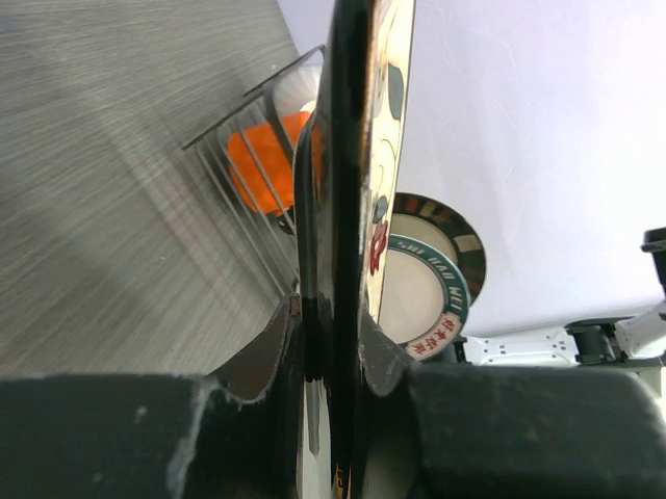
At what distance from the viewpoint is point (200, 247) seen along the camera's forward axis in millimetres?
375

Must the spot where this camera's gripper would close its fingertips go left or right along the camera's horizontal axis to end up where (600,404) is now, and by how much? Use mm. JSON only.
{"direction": "right", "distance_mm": 25}

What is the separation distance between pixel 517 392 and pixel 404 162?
897 millimetres

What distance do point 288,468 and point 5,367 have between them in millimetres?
211

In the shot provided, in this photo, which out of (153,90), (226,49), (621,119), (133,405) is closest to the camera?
(133,405)

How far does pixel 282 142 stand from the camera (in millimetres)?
375

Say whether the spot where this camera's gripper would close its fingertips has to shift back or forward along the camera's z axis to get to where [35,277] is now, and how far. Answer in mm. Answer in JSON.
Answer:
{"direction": "forward", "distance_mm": 82}

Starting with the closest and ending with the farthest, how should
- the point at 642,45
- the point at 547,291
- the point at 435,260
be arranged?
the point at 435,260 < the point at 642,45 < the point at 547,291

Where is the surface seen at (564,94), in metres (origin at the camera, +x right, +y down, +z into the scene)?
(0.439, -0.300, 0.770)

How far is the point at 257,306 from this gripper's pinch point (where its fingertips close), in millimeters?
303

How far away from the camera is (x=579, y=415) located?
0.03 metres

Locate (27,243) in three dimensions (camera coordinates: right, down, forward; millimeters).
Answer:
(-175, -5, 231)

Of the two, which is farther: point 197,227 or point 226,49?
point 226,49

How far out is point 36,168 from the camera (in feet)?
0.81

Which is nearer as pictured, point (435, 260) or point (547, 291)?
point (435, 260)

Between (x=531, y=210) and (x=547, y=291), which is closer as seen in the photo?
(x=531, y=210)

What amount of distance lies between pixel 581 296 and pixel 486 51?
0.63m

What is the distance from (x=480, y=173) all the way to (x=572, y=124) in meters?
0.19

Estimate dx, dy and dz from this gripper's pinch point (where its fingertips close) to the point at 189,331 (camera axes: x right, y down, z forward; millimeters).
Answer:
(-115, 47, 186)

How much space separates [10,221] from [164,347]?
5.18 inches

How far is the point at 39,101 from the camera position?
0.26m

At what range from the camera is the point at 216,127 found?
1.447 feet

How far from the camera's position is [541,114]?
79.6cm

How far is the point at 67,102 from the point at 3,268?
128mm

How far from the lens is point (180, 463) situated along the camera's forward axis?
1.17 inches

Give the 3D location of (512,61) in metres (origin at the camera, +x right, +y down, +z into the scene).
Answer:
(0.334, -0.356, 0.757)

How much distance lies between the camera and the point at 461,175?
2.913 ft
